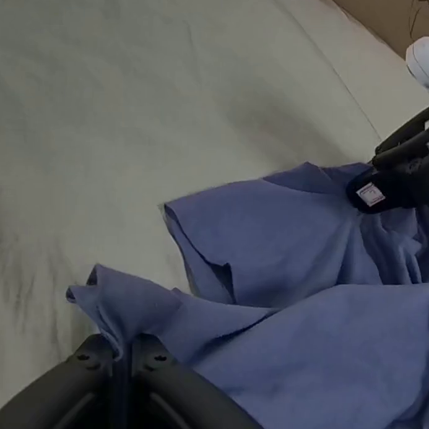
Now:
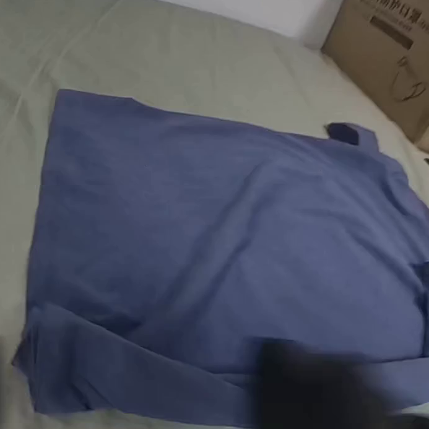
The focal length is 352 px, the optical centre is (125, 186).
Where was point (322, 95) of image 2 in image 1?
[340, 49]
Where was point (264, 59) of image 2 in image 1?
[254, 6]
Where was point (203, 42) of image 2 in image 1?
out of view
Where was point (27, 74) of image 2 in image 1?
out of view
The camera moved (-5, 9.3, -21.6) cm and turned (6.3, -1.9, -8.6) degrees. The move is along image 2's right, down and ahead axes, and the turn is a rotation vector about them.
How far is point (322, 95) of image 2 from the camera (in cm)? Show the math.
Same point in image 1: (340, 49)
Lens distortion: too large to triangulate
Depth by eye ~ 73.0 cm
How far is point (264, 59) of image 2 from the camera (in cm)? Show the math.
Same point in image 1: (254, 6)
Lens distortion: too large to triangulate
Depth by eye ~ 79.6 cm
